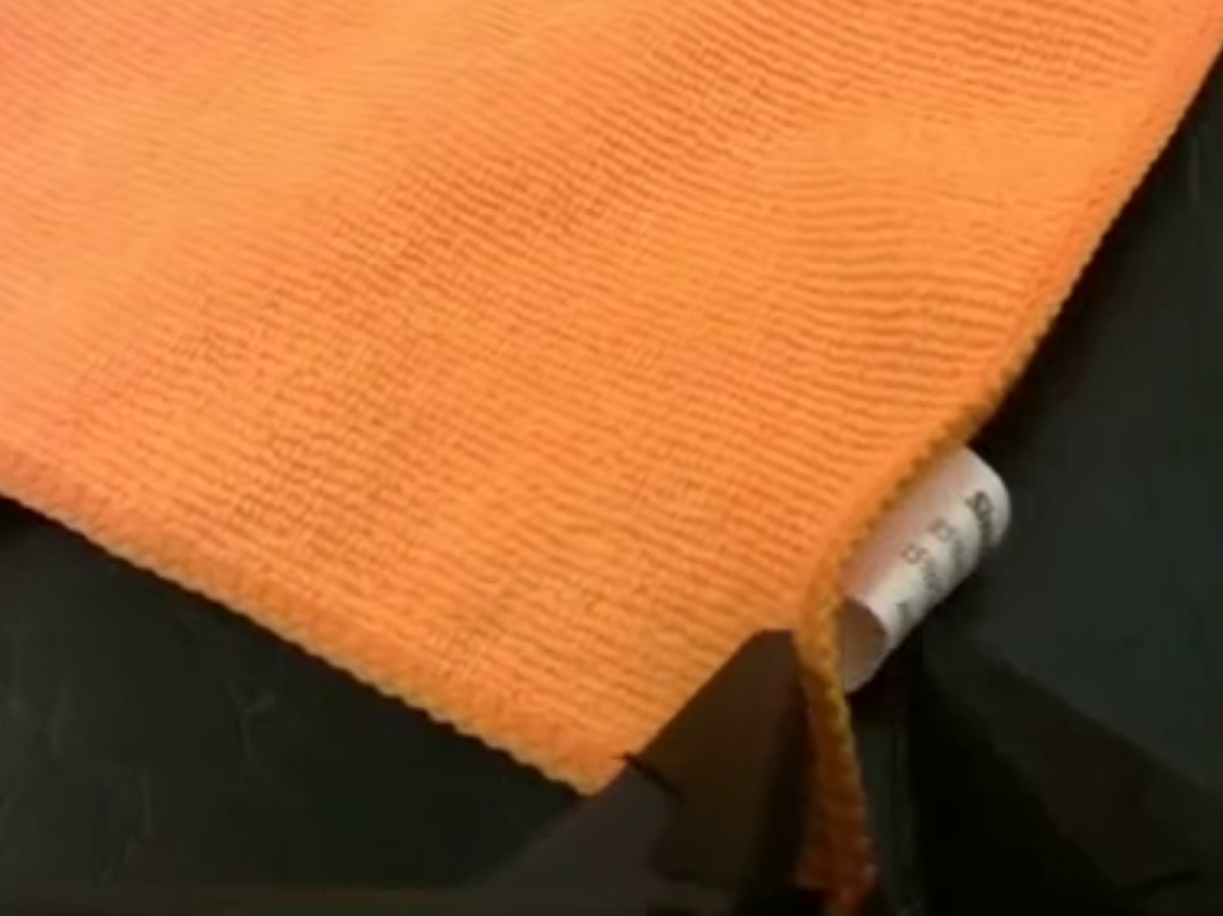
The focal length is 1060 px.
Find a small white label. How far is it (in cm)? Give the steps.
Pixel: (931, 552)
Edges: (844, 630), (997, 473)
Size in the image = sqrt((997 - 844)**2 + (630 - 473)**2) = 219 px
Actual size ~ 2.3 cm
Depth = focal length * actual size / size in the image = 1060 * 2.3 / 219 = 11.1 cm
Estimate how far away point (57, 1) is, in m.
0.15
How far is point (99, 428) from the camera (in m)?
0.13
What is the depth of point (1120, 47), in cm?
13.3
